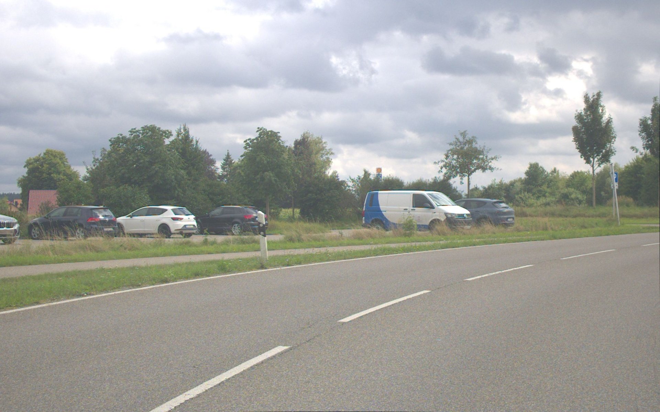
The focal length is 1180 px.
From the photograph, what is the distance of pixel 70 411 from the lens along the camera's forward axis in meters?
7.77

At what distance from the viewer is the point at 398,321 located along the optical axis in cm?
1301

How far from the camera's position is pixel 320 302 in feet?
49.2

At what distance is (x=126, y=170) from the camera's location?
195 ft

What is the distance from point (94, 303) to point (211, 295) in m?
1.80

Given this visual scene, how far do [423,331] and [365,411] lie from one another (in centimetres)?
441

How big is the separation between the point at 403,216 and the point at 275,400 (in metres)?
42.1

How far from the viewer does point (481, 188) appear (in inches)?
2905

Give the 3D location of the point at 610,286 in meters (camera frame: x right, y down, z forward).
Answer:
(4.28, 1.27, 17.87)

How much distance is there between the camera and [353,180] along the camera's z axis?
236ft

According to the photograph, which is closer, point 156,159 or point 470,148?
point 156,159

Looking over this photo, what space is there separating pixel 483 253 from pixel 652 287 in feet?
26.6

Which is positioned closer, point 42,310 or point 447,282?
point 42,310

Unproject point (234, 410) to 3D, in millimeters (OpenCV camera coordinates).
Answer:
(-631, 1405, 7993)

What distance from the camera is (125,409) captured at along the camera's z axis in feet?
26.1

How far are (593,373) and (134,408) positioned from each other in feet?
13.0

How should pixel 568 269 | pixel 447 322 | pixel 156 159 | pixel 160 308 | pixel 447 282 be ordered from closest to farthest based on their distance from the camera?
pixel 447 322 < pixel 160 308 < pixel 447 282 < pixel 568 269 < pixel 156 159

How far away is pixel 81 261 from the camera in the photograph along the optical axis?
25755mm

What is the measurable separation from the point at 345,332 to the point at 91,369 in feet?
10.9

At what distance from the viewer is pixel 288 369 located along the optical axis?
32.1 feet

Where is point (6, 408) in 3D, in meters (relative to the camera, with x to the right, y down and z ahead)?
(-2.15, 1.37, 7.87)

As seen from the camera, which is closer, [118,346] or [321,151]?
[118,346]

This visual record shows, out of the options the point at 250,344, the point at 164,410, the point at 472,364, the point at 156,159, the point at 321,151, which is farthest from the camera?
the point at 321,151
